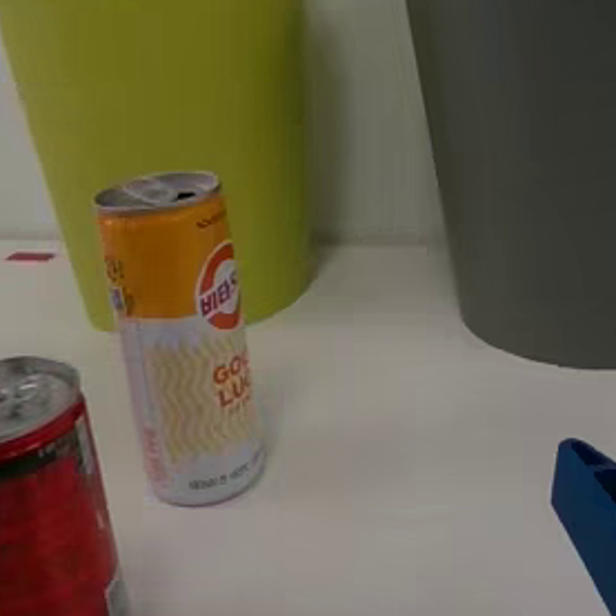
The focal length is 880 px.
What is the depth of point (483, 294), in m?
0.465
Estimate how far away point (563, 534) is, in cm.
32.0
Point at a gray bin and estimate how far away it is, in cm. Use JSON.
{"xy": [597, 121], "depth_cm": 38.3}
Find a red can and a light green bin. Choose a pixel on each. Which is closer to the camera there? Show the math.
Red can: at (23, 543), depth ≈ 24.3 cm
Light green bin: at (165, 105), depth ≈ 48.1 cm
Comparison: 24.3 < 48.1
Closer: red can
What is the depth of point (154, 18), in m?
0.461
